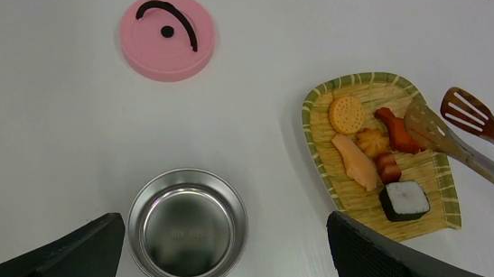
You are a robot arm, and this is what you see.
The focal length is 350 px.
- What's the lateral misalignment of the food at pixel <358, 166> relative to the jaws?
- Right: 16.1 centimetres.
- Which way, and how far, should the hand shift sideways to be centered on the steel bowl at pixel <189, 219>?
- Left: 3.7 centimetres.
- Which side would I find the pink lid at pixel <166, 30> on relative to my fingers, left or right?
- Left.
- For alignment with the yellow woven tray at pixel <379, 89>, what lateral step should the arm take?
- Right: 19.9 centimetres.
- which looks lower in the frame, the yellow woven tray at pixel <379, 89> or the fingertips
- The fingertips.
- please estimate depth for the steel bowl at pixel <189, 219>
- Roughly 39.2 centimetres.
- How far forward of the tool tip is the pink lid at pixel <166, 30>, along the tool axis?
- Roughly 34.6 centimetres.
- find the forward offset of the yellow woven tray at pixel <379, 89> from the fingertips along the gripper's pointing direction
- Roughly 29.2 centimetres.
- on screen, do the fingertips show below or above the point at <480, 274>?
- Above.
